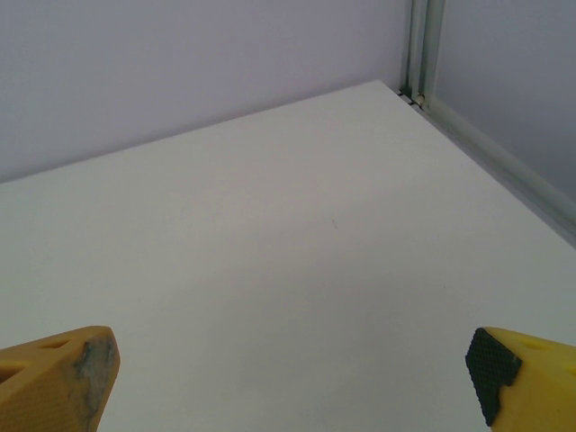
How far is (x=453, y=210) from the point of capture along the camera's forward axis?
11.52 inches

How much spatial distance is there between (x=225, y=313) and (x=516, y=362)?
0.205m

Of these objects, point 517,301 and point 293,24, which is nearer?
point 517,301

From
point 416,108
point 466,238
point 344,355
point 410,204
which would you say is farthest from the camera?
point 416,108

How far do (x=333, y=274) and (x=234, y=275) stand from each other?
0.077m

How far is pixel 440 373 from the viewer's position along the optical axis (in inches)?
8.04

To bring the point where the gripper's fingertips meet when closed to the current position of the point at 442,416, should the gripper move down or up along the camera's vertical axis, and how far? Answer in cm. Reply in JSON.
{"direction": "down", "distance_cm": 7.3}

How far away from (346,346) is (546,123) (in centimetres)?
28.1

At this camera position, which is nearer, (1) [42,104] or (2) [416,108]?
(1) [42,104]

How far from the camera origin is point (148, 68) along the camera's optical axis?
1.368ft

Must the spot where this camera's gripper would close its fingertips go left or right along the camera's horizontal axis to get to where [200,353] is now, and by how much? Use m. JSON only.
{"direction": "left", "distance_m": 0.061}

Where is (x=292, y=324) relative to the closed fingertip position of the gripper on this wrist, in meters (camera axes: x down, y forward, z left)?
(0.039, 0.146, 0.000)

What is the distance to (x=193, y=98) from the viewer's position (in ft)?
1.491

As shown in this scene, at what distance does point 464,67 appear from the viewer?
1.347 ft

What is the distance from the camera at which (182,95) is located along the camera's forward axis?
17.65 inches

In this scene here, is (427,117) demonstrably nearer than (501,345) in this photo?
No

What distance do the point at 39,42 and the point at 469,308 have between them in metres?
0.477

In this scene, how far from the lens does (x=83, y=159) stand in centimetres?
46.6

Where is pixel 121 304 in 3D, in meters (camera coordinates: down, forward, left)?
(0.069, 0.271, 0.131)

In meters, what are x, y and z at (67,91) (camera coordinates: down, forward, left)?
(-0.146, 0.409, 0.261)

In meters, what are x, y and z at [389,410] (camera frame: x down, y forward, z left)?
(0.109, 0.194, -0.055)

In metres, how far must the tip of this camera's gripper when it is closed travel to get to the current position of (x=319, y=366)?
0.137

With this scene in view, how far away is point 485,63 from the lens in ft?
1.240

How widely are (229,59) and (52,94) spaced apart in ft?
0.689

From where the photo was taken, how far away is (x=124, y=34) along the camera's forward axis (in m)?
0.387

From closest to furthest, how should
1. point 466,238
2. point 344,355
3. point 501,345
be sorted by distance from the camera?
point 501,345, point 344,355, point 466,238

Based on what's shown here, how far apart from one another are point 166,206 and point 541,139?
1.199 ft
